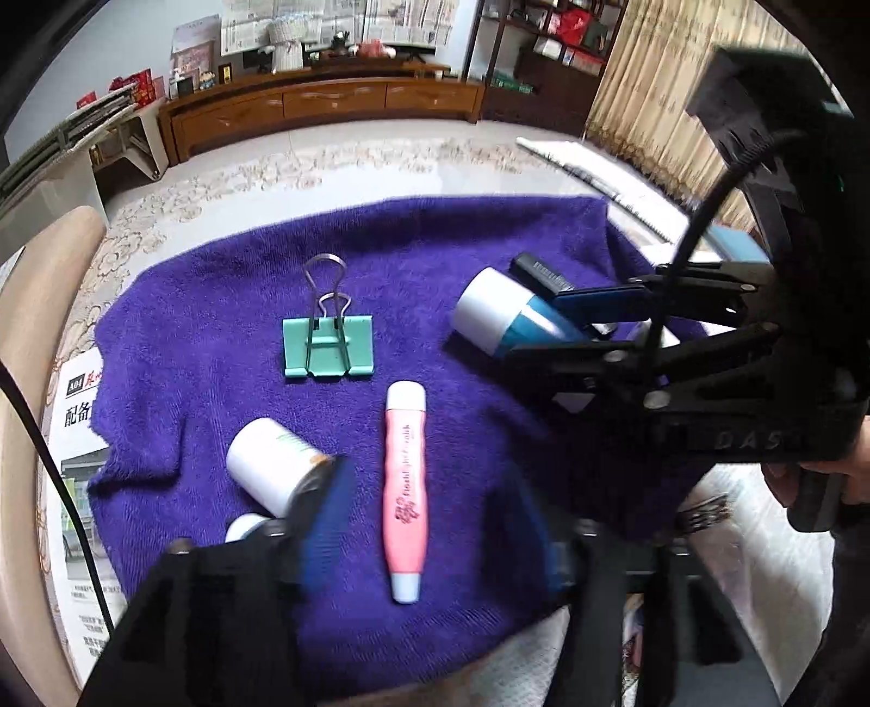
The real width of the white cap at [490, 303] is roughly 2.6 cm.
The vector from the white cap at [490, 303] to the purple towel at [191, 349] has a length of 14.9 cm.
